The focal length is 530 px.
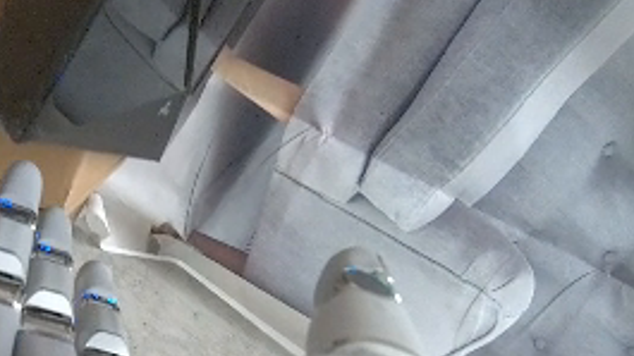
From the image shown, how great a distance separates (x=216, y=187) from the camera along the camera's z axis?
0.62 m

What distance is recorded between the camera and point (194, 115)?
59.4cm

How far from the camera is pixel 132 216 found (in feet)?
2.02

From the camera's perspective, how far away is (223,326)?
628 mm

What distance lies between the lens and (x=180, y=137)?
596 millimetres

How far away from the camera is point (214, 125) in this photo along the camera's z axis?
60.4 centimetres

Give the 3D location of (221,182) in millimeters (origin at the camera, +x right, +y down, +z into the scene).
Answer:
(-110, 3, 623)

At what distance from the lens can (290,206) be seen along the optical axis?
0.62 m

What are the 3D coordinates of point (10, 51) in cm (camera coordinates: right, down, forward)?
(-7.0, -2.9, 11.5)

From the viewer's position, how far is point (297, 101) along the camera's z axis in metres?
0.60

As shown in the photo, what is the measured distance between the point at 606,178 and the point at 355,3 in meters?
0.28

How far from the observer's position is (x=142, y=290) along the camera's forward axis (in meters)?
0.60

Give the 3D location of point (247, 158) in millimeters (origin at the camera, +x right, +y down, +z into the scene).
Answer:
(-79, -21, 620)
